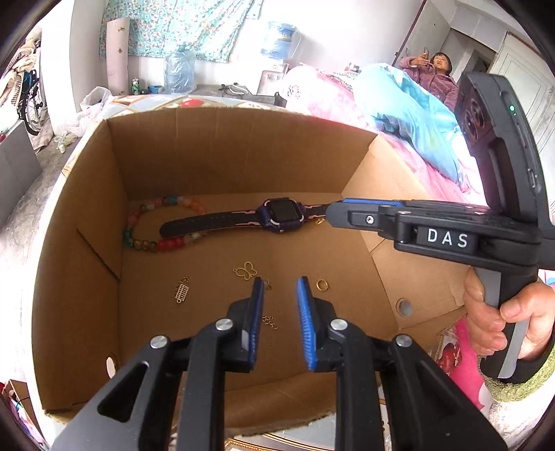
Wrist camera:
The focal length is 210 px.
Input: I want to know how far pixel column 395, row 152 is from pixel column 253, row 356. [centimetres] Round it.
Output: 24 centimetres
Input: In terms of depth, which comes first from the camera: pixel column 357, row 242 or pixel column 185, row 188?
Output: Pixel column 185, row 188
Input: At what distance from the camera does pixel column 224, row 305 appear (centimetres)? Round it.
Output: 18 centimetres
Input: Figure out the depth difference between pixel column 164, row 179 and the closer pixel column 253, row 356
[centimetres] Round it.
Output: 14 centimetres
